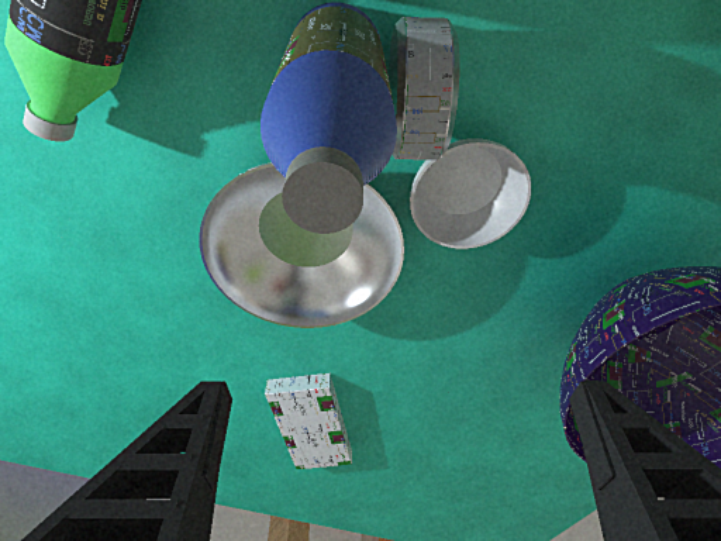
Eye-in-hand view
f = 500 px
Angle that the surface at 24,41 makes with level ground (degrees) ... 23 degrees
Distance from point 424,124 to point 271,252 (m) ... 0.20 m
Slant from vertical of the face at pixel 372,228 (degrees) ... 55 degrees
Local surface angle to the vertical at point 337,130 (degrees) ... 25 degrees
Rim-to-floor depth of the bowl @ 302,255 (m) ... 0.04 m
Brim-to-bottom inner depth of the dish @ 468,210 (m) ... 0.03 m
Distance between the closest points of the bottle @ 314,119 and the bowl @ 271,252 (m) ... 0.03 m
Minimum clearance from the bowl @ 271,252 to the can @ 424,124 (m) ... 0.03 m
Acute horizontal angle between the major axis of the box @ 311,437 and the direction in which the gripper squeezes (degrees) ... 81 degrees
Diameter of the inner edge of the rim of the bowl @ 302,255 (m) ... 0.16 m
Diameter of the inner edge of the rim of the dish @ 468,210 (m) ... 0.09 m
